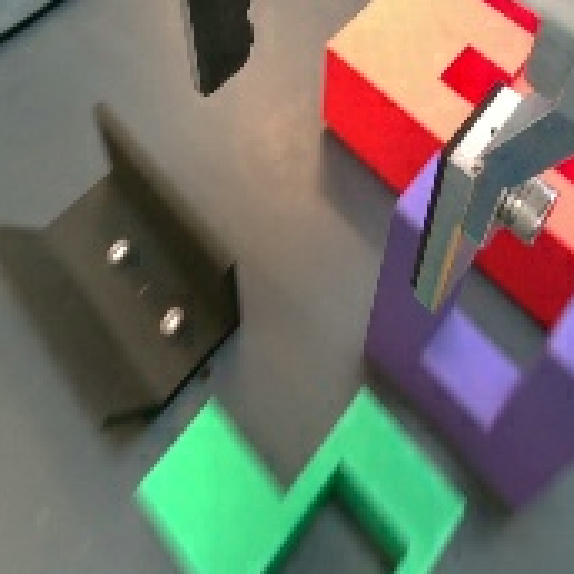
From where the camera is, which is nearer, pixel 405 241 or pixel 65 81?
pixel 405 241

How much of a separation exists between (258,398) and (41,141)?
0.208 meters

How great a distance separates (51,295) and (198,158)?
11.9 cm

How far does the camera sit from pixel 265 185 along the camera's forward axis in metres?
0.340

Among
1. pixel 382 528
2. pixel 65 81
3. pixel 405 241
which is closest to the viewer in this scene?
pixel 405 241

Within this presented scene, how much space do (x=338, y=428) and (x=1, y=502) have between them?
17.0cm

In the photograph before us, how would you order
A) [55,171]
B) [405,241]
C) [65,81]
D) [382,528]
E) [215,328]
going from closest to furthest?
[405,241] → [382,528] → [215,328] → [55,171] → [65,81]

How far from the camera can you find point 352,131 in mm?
338

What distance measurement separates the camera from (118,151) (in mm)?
300

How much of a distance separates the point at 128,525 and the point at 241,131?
7.96 inches

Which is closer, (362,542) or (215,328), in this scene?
(362,542)

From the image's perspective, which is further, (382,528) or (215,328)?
(215,328)

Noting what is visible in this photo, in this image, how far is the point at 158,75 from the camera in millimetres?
381

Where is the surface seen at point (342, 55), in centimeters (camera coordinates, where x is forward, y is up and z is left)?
(31.1, 10.5, -3.3)

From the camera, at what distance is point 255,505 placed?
0.231 m

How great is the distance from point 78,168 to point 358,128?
187 mm

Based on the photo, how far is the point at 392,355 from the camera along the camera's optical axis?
0.274 metres

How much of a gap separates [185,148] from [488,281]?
0.207 m

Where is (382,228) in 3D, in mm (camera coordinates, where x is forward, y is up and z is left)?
(327, 28, -60)

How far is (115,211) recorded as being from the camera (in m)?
0.323

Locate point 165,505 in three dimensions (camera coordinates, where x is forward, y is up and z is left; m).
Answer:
(0.231, -0.072, 0.054)

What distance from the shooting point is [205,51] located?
0.143 m

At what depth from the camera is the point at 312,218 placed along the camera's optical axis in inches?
12.97
